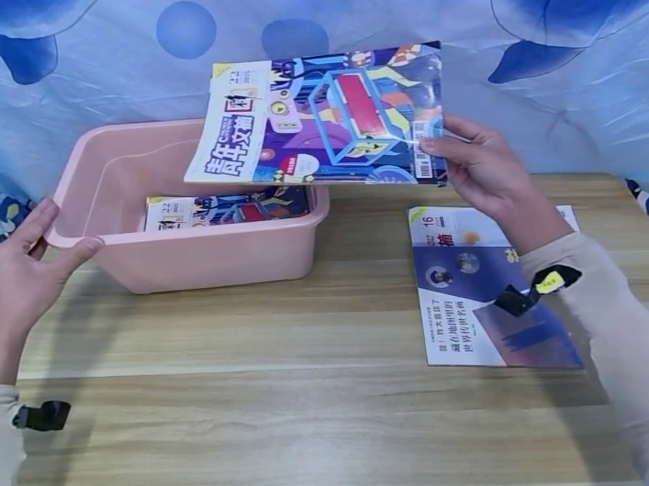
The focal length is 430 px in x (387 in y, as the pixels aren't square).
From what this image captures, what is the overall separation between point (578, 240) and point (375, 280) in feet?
0.92

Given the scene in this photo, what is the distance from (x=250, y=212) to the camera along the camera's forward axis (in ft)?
2.20

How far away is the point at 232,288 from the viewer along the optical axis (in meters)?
0.61

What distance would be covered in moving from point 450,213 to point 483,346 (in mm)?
245

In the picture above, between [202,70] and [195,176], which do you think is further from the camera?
[202,70]

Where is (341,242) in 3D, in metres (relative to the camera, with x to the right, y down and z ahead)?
(0.027, -0.002, 0.664)

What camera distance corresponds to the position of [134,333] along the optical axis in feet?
1.88

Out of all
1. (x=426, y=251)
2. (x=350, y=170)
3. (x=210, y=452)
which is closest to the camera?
(x=350, y=170)

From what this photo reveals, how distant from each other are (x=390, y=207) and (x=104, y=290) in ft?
1.51

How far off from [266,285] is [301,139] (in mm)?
253

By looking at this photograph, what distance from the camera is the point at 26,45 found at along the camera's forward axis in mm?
495

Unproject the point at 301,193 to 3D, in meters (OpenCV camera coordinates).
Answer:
(-0.036, -0.085, 0.653)

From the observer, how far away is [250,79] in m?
0.48

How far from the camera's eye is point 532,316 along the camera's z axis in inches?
22.01

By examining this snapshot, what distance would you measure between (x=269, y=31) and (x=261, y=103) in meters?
0.11

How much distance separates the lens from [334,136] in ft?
1.48

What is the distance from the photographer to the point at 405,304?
58.8 cm

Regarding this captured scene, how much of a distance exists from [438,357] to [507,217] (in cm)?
22.6

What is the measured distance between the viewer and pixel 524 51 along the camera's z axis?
50.7cm

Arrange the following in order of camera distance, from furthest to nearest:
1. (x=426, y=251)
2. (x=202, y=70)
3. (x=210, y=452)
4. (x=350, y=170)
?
(x=426, y=251), (x=202, y=70), (x=210, y=452), (x=350, y=170)

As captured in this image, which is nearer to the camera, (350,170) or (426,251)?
(350,170)

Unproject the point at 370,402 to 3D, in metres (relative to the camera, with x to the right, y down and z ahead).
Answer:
(0.054, 0.209, 0.515)

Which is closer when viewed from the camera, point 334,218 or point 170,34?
point 170,34
